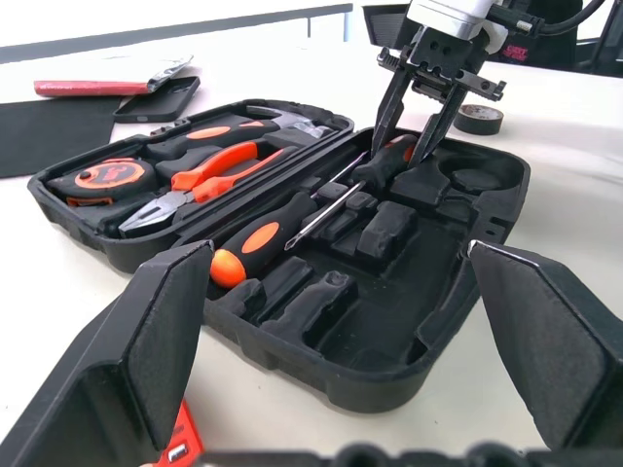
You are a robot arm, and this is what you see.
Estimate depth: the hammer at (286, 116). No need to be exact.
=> 38 cm
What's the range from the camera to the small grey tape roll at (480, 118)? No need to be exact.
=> 41 cm
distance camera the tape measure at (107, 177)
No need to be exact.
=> 27 cm
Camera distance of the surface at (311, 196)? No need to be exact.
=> 26 cm
